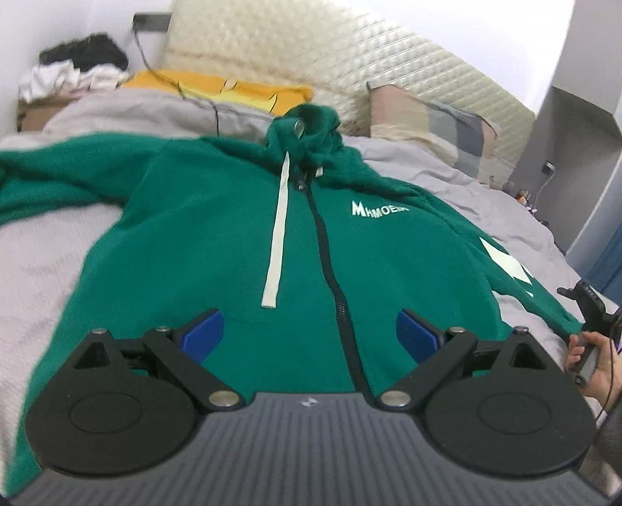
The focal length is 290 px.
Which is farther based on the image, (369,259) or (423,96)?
(423,96)

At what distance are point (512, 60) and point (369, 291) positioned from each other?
1652 mm

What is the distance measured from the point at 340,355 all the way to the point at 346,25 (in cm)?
121.0

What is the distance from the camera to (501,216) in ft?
2.963

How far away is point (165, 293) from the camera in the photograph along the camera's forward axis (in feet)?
0.838

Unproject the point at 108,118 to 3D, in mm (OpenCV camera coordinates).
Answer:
(-491, -297, 524)

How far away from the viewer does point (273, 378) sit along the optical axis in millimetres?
233

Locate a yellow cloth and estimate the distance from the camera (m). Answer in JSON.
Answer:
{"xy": [218, 83], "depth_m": 0.891}

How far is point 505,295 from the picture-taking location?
458 millimetres

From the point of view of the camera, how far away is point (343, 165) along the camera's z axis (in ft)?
1.946

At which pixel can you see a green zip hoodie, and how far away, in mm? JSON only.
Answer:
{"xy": [218, 233], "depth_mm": 344}

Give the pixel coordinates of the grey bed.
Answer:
(42, 265)

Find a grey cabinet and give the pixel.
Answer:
(579, 163)

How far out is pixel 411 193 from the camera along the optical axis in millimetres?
614

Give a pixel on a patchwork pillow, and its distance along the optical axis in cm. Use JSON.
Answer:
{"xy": [431, 116], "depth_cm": 107.9}

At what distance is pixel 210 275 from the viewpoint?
0.964 feet

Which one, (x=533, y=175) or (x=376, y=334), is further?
(x=533, y=175)

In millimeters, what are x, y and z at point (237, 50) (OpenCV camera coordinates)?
(-302, -758, 941)

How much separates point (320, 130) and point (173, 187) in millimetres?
331

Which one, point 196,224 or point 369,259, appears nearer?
point 196,224

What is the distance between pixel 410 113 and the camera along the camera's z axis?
1043mm

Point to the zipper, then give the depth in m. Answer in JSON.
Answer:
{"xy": [331, 273], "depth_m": 0.363}

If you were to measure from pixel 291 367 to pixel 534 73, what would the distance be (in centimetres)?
194.7
